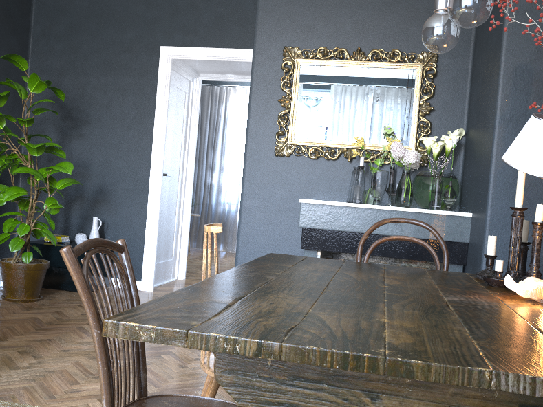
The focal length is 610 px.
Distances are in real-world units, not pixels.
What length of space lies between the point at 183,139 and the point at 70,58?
1.36 metres

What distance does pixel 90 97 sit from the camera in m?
5.80

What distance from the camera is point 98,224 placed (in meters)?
5.78

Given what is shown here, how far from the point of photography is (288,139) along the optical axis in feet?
14.0

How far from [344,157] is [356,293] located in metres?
2.69

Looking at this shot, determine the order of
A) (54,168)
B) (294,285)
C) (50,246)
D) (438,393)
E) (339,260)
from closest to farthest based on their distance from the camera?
(438,393), (294,285), (339,260), (54,168), (50,246)

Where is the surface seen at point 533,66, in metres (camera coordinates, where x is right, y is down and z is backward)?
(1.26, -0.66, -2.98)

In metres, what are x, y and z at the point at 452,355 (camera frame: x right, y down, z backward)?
(0.30, 0.25, -1.01)

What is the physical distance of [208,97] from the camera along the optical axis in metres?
10.4

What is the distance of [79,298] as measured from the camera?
499cm

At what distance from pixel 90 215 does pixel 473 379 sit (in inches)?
207

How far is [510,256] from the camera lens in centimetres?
219

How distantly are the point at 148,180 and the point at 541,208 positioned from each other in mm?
4171

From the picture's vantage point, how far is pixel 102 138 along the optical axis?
19.0ft

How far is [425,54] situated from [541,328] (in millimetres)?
3078

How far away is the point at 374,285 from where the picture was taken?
5.97ft

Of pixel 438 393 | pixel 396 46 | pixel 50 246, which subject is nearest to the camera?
pixel 438 393

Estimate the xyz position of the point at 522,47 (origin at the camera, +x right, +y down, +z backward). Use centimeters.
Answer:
(121, -76, -299)

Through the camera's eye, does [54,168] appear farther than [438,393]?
Yes

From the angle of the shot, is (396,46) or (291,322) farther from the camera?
(396,46)

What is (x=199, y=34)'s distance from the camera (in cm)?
561

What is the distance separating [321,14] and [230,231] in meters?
6.35
